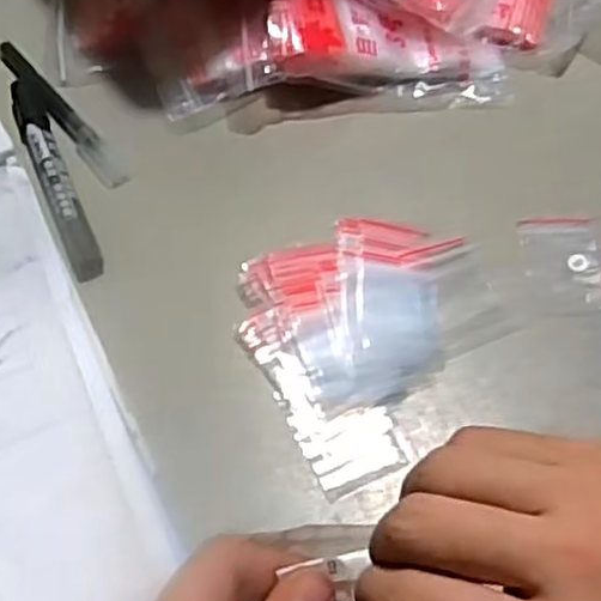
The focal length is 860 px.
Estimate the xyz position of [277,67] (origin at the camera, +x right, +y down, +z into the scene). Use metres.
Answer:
(-0.013, -0.129, 0.473)

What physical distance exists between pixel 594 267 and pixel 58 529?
0.28 metres

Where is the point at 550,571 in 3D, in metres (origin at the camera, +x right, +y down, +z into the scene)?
(0.067, 0.073, 0.231)

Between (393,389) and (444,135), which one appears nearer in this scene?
(393,389)

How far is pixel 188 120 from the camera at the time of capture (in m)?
0.48

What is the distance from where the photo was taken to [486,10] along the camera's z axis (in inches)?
19.99

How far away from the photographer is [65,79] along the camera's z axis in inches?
19.87

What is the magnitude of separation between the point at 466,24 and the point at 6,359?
0.32 meters

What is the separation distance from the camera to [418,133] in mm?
478

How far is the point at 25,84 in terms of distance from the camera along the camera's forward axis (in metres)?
0.50

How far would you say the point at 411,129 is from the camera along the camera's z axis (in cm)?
47.9

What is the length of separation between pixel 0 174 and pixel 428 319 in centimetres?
23.6

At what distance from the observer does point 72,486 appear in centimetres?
37.3

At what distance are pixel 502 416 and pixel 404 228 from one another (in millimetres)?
109

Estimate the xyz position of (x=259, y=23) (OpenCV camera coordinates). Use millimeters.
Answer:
(-23, -157, 481)

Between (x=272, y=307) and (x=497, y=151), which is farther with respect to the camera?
(x=497, y=151)

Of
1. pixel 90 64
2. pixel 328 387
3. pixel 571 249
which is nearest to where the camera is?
pixel 328 387

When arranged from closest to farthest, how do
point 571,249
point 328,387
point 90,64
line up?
point 328,387, point 571,249, point 90,64

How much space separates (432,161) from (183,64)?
0.504ft

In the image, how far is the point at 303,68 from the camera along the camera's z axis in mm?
474

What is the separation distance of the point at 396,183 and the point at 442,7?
11.0 centimetres

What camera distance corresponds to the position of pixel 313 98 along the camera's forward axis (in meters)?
0.50

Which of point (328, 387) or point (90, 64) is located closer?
point (328, 387)
